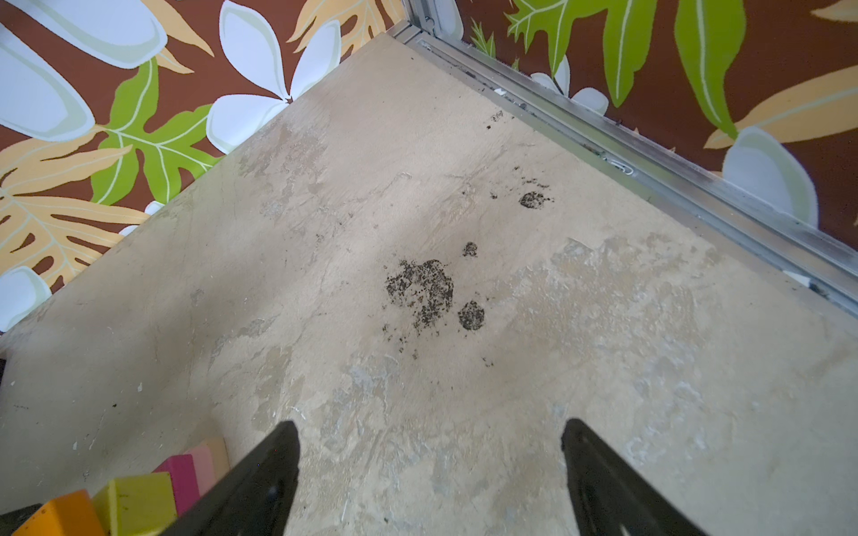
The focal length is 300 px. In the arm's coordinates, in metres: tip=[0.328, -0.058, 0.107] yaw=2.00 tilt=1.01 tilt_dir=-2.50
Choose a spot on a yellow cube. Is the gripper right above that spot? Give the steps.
Yellow cube: pixel (137, 503)
Spot straight below the gripper: (479, 441)
Error right in the picture ≈ -0.168 m
Error up in the picture ≈ -0.024 m
Picture right, in the arm's axes = (cos(yaw), sin(yaw)) = (cos(2.00), sin(2.00)) = (-0.416, 0.909)
Picture up, in the arm's axes = (-sin(yaw), cos(yaw)) = (-0.909, -0.416)
Move = error right * picture right + error up * picture up = -0.168 * (-0.416, 0.909) + (-0.024) * (-0.909, -0.416) = (0.092, -0.143) m
Goal = tip + move = (0.328, -0.058) + (0.092, -0.143) = (0.420, -0.201) m
Length of the move = sqrt(0.092^2 + (-0.143)^2) = 0.170 m
Lined up (within 0.02 m)? 0.170 >= 0.02, so no
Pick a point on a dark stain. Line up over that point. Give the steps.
Dark stain: pixel (420, 289)
Spot straight below the gripper: (479, 441)
Error right in the picture ≈ -0.036 m
Error up in the picture ≈ 0.095 m
Picture right, in the arm's axes = (cos(yaw), sin(yaw)) = (cos(2.00), sin(2.00)) = (-0.416, 0.909)
Picture up, in the arm's axes = (-sin(yaw), cos(yaw)) = (-0.909, -0.416)
Move = error right * picture right + error up * picture up = -0.036 * (-0.416, 0.909) + 0.095 * (-0.909, -0.416) = (-0.071, -0.072) m
Goal = tip + move = (0.328, -0.058) + (-0.071, -0.072) = (0.257, -0.130) m
Length of the move = sqrt((-0.071)^2 + (-0.072)^2) = 0.101 m
Lined up to begin with (within 0.02 m)? 0.101 >= 0.02, so no
